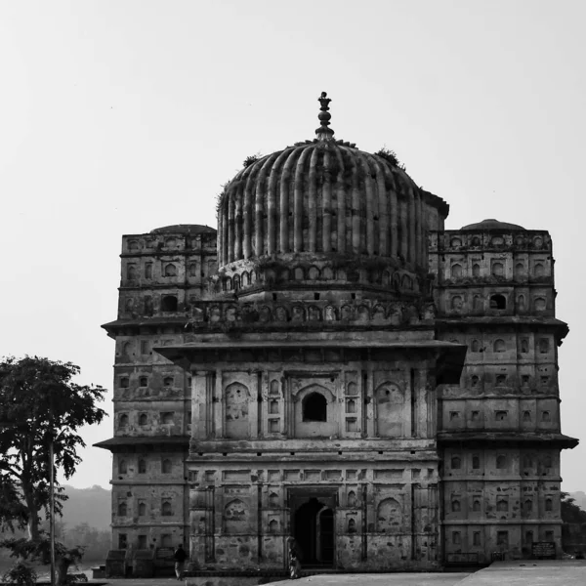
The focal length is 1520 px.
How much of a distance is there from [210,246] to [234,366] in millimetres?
23296

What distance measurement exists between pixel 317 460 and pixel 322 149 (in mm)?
10936

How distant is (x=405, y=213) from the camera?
49781mm

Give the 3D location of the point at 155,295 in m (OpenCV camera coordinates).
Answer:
(-6.13, 0.11, 68.06)

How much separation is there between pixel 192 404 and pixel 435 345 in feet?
24.3

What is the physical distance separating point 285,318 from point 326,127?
27.3 feet

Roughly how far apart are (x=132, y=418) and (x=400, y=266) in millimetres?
21957

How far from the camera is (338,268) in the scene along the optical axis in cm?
4775

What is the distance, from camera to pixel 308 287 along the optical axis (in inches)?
1866

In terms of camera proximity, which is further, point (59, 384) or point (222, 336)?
point (59, 384)

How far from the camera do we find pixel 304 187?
48.9m

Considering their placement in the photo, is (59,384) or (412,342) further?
(59,384)

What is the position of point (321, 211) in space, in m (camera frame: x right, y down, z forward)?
(0.92, -2.61, 48.69)

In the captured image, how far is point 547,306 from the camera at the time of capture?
67.1 m

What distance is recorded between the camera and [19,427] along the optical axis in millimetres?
56125

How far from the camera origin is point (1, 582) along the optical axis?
5094 centimetres

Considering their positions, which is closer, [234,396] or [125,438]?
[234,396]

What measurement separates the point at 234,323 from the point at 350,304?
11.6 ft

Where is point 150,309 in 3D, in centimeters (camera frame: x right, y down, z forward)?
(-633, 72, 6781)

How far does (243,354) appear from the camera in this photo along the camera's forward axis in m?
45.5

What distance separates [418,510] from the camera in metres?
44.6
